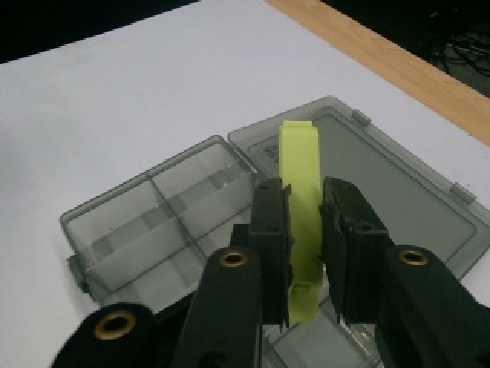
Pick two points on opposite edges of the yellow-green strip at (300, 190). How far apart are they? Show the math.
Actual span ≈ 5.7 cm
Opposite edges: (299, 121), (302, 320)
Span in the image = √((302 − 299)² + (320 − 121)²) = 199 px
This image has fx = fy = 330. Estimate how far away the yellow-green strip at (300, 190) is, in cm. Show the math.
Distance from the camera = focal length × actual span ÷ span in the image = 330 × 5.7 ÷ 199 = 9.5 cm
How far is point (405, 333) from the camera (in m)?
0.063
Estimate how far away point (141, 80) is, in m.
0.379
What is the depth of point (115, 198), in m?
0.242
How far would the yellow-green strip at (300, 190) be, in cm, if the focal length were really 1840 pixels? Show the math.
Distance from the camera = focal length × actual span ÷ span in the image = 1840 × 5.7 ÷ 199 = 52.7 cm
